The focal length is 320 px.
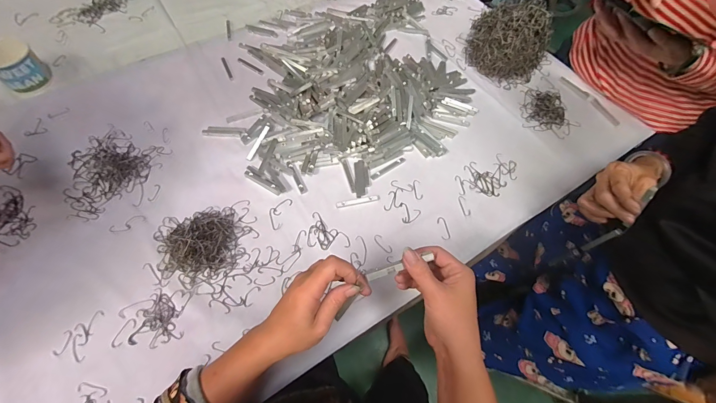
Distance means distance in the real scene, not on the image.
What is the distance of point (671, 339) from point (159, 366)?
754 mm

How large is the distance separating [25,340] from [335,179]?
1.735ft

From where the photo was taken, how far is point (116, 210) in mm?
574

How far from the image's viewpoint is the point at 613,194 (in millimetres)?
440

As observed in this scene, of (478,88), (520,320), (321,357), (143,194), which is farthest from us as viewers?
(478,88)

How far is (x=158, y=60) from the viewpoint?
30.17 inches

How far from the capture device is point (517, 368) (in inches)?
26.86

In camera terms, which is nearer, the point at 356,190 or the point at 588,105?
the point at 356,190

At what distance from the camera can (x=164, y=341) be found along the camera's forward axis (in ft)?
1.545

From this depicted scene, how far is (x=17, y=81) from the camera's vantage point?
26.29 inches

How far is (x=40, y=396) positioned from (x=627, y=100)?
1.146m

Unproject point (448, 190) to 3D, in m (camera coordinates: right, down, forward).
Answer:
(0.171, -0.021, 0.607)

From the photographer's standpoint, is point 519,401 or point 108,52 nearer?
point 108,52

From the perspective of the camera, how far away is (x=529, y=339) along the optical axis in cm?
64.5

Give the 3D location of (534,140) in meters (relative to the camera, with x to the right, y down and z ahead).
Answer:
(0.370, -0.128, 0.669)

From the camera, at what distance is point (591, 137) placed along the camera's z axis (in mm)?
668

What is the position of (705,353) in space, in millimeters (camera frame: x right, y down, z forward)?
(507, 222, 467)

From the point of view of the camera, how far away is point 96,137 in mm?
643

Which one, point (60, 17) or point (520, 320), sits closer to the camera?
point (520, 320)

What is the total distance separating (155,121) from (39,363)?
17.87 inches

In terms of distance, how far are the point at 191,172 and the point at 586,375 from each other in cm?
83.0

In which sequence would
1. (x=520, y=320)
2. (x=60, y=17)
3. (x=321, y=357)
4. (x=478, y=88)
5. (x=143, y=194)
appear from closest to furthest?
1. (x=321, y=357)
2. (x=143, y=194)
3. (x=520, y=320)
4. (x=478, y=88)
5. (x=60, y=17)

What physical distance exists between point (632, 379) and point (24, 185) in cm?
115.7
